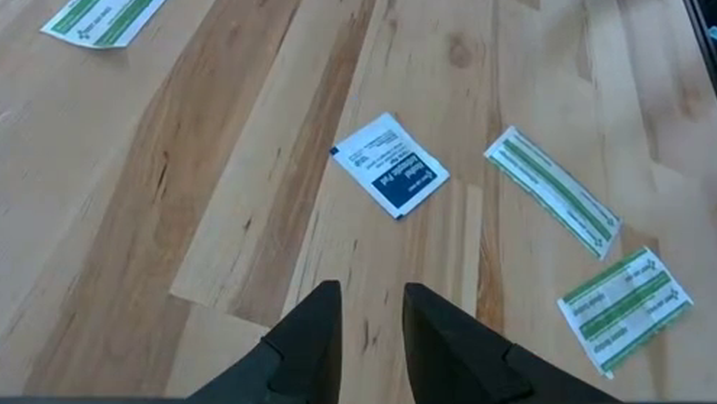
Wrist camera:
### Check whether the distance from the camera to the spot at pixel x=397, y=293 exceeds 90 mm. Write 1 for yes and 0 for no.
1

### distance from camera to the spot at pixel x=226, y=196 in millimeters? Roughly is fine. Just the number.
205

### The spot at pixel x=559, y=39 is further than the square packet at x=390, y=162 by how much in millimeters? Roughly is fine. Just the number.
133

